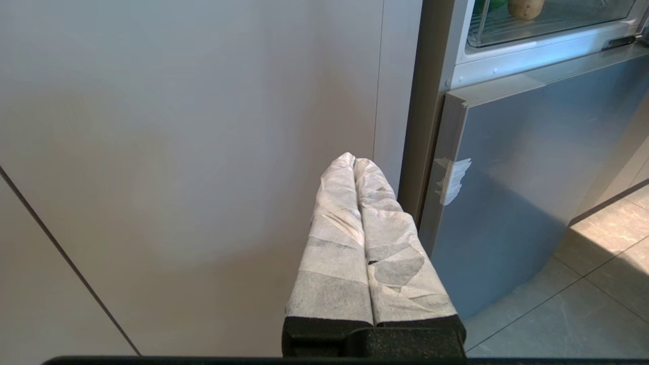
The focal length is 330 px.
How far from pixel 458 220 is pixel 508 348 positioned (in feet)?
2.001

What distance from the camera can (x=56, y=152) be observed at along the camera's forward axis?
14.15 inches

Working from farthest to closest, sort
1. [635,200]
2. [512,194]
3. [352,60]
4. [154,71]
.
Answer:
[635,200] → [512,194] → [352,60] → [154,71]

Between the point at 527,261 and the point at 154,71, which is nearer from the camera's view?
the point at 154,71

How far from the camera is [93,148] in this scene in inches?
14.72

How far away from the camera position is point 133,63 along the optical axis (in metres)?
0.348

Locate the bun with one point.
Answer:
[526, 7]

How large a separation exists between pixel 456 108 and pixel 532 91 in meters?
0.153

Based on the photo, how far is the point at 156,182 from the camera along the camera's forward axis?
430mm

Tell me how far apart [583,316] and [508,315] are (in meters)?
0.244

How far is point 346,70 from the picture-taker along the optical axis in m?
0.471

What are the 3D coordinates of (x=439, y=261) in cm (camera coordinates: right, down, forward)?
(25.2, 16.4, 72.7)

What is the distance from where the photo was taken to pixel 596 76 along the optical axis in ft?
2.076

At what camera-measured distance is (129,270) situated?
19.13 inches

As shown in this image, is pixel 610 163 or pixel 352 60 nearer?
pixel 352 60

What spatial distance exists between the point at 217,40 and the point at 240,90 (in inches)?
2.48

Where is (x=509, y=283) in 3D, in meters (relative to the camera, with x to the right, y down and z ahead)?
(0.598, 0.313, 1.065)

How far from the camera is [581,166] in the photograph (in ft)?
2.714
